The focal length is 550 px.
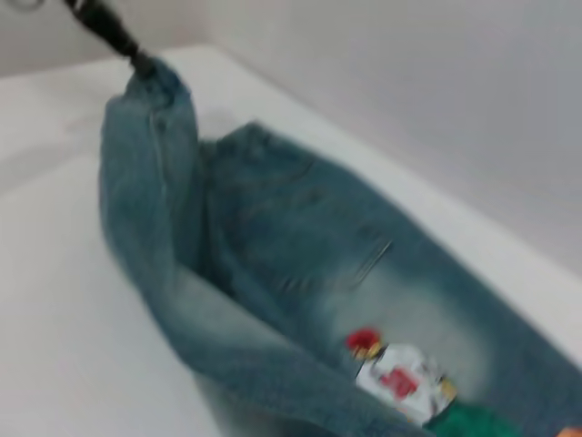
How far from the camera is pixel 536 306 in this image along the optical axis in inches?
17.11

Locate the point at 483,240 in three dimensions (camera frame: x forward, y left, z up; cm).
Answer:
(51.1, -17.2, -1.9)

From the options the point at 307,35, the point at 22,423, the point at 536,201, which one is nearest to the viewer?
the point at 22,423

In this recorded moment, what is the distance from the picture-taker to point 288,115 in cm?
69.9

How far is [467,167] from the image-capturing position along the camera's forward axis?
0.532m

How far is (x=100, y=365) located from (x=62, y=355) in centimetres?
2.7

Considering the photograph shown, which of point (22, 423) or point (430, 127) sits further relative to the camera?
point (430, 127)

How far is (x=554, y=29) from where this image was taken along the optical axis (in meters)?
0.412

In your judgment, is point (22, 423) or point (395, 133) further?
point (395, 133)

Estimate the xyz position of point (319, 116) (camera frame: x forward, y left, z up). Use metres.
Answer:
(0.703, -0.029, 0.133)

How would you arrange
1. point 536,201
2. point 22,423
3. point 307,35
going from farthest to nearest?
point 307,35
point 536,201
point 22,423

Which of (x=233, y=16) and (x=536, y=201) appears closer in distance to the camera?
(x=536, y=201)

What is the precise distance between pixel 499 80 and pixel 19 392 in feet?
1.392

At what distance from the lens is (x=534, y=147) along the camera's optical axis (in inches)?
18.32

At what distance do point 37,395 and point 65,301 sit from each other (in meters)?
0.079

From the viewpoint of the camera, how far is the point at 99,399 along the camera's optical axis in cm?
33.0

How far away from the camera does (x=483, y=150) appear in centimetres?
51.0

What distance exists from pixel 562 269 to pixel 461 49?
210 millimetres

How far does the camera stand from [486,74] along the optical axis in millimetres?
476

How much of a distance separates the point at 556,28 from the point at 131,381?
15.17 inches

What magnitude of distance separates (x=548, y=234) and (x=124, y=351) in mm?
360

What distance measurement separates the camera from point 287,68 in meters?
0.718

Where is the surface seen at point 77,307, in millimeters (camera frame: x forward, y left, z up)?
(391, 154, -61)
